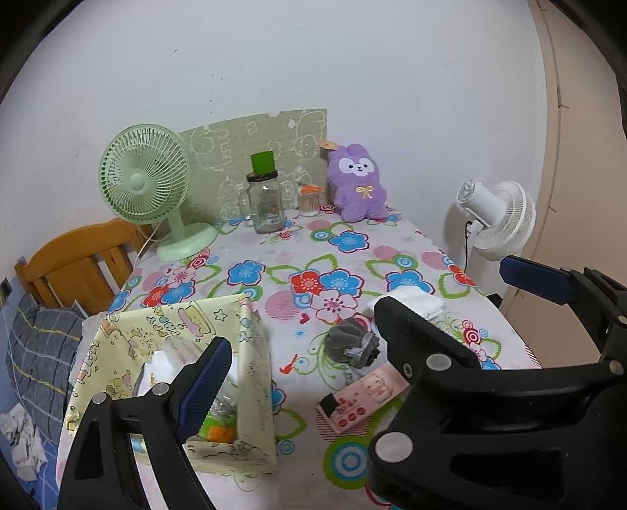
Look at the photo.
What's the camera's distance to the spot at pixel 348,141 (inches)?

approximately 23.6 inches

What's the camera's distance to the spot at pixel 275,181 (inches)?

approximately 20.1 inches

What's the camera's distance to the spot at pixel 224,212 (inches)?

approximately 25.7 inches

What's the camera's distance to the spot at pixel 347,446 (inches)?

approximately 7.4 inches

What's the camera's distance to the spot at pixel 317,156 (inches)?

approximately 24.1 inches

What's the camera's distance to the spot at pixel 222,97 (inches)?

approximately 18.3 inches

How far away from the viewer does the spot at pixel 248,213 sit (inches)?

approximately 26.4 inches

